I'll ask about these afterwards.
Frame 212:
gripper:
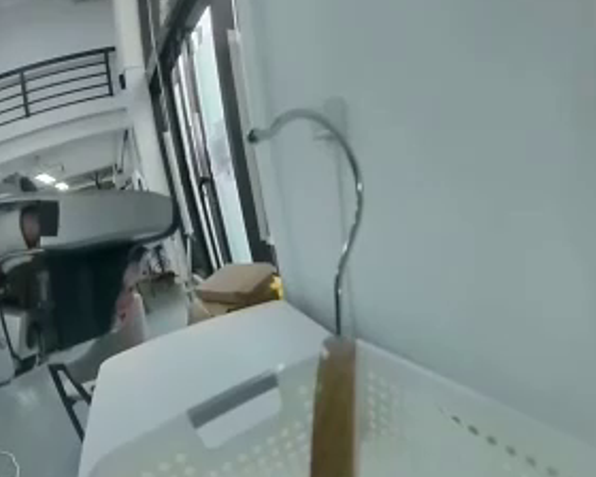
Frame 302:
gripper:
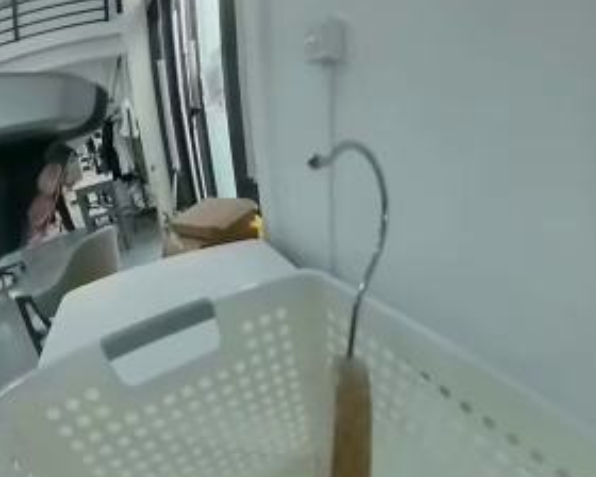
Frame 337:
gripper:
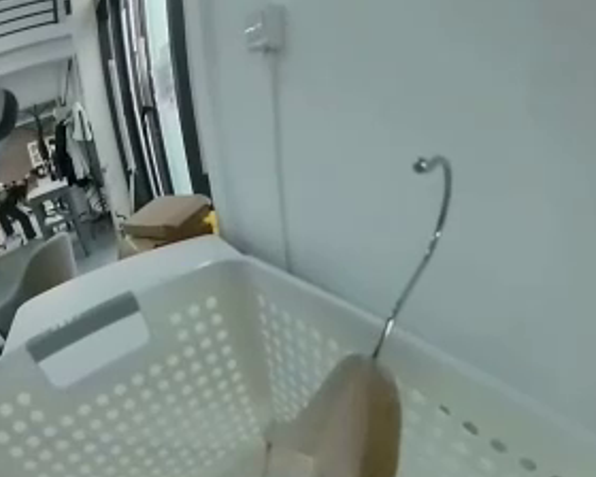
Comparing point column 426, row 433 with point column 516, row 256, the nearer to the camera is point column 426, row 433.
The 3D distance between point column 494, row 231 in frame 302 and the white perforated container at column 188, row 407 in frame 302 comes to 45.0 centimeters.
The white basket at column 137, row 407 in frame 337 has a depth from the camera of 22.6 centimeters.
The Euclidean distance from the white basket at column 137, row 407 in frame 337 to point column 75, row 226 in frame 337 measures 413.7 centimeters.
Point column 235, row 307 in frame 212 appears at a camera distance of 108.7 centimeters.
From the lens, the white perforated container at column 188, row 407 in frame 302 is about 23.1 centimeters away.
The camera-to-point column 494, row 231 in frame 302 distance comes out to 42.5 centimeters.
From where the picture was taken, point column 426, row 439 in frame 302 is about 18.1 centimeters away.
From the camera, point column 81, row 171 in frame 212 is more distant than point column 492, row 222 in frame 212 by 423.4 centimeters.
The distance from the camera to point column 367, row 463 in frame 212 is 31.4 centimeters.
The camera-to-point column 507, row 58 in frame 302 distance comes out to 36.3 centimeters.
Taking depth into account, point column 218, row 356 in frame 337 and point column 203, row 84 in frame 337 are 88.6 centimeters apart.
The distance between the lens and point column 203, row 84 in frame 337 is 93.6 centimeters.
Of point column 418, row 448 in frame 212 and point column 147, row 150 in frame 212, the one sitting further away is point column 147, row 150 in frame 212.
